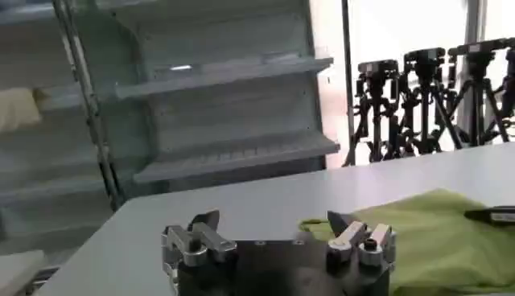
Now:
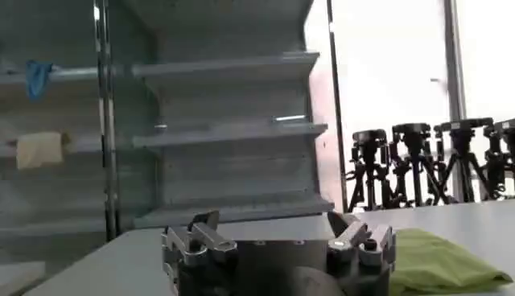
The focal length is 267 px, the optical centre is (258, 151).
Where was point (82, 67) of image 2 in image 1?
[36, 3]
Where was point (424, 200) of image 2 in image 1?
[430, 132]
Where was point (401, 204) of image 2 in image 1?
[407, 139]
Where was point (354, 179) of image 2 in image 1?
[359, 115]
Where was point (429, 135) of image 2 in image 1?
[442, 61]
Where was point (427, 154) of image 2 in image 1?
[439, 82]
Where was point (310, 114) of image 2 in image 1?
[311, 45]
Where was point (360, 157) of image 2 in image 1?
[367, 91]
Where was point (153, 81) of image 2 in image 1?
[125, 16]
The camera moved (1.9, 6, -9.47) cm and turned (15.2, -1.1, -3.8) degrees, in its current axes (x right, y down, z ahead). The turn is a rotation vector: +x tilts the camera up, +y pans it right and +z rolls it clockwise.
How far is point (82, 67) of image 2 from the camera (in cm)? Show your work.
Same point in image 1: (36, 3)
Lens distortion: small
Without the rotation = (36, 3) rotated by (-15.2, 1.1, 3.8) degrees = (74, 75)
Shift in x = 74 - 82 = -8 px, too small to triangulate
Depth by eye ≈ 153.9 cm
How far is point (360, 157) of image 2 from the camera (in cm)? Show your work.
Same point in image 1: (367, 91)
Lens distortion: small
Without the rotation = (367, 91) rotated by (-15.2, 1.1, 3.8) degrees = (372, 170)
Shift in y = 170 - 157 = 13 px
Pixels from centre = 170 - 151 = 19 px
Depth = (focal length · move down - pixels from centre · move ahead) / shift = (267 · 6 - 19 · (-9.47)) / 13 = (1602 - (-179.93)) / 13 = 1781.93 / 13 = 137.1 cm
